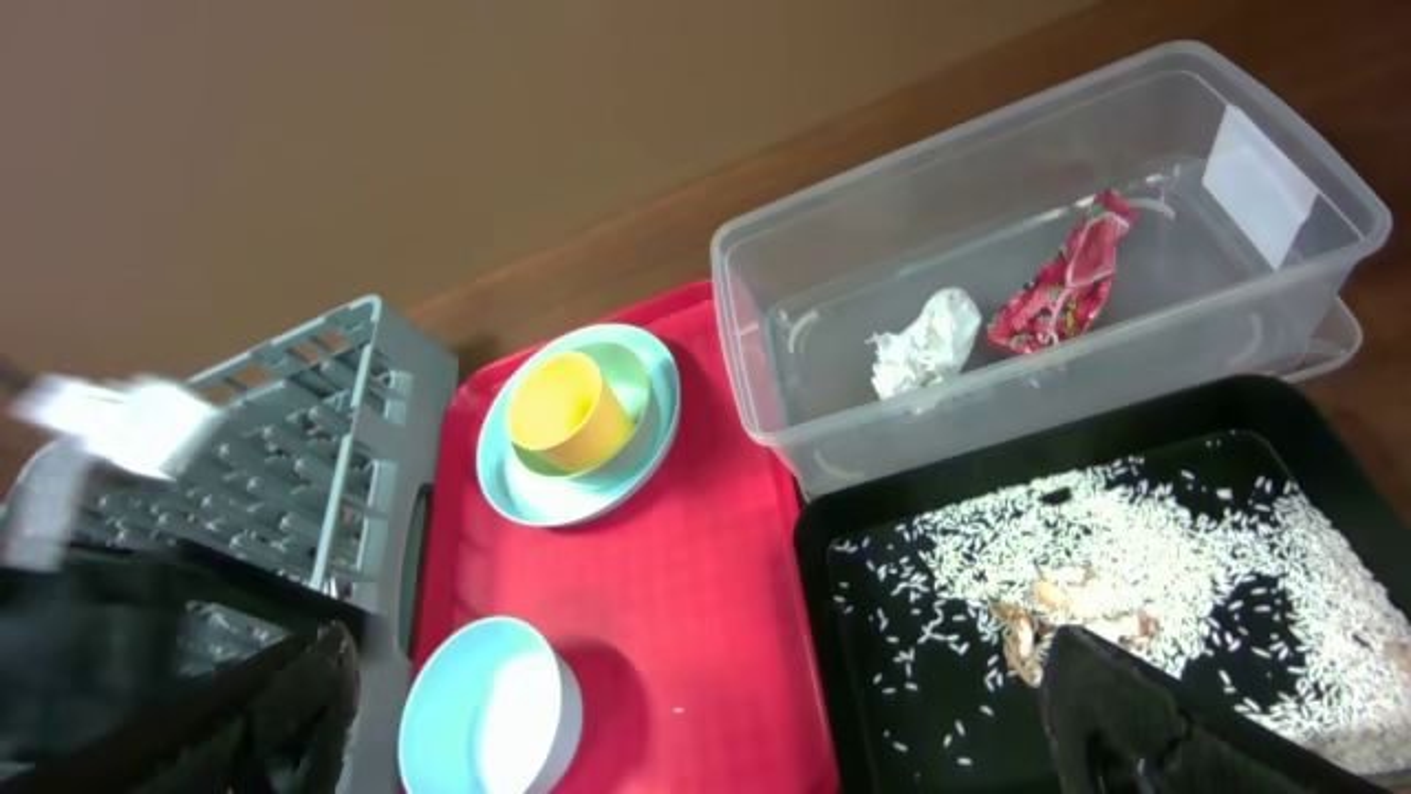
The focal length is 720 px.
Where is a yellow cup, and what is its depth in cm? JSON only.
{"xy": [569, 422], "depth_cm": 47.4}
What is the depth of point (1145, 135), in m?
0.466
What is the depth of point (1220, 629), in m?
0.344
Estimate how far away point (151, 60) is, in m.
0.571
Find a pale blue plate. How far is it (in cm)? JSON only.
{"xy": [536, 499], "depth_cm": 55.7}
